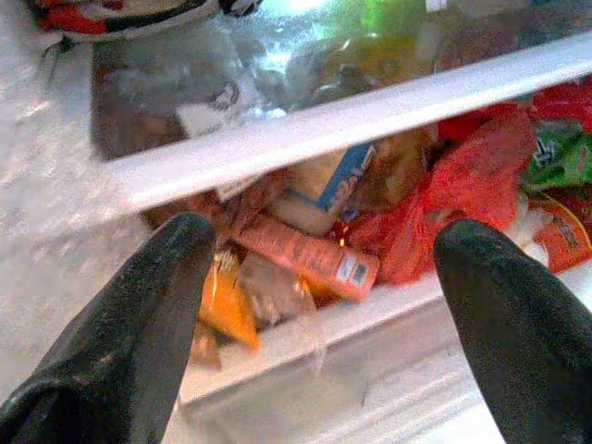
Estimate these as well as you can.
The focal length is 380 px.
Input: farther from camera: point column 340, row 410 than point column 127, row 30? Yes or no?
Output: Yes.
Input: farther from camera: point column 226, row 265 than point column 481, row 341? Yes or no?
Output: Yes.
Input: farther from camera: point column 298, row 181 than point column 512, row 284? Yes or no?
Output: Yes.
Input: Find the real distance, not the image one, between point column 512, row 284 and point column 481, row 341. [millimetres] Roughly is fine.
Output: 18
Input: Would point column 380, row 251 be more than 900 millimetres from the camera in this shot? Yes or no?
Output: No.
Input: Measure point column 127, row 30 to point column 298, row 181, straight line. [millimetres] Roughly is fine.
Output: 199
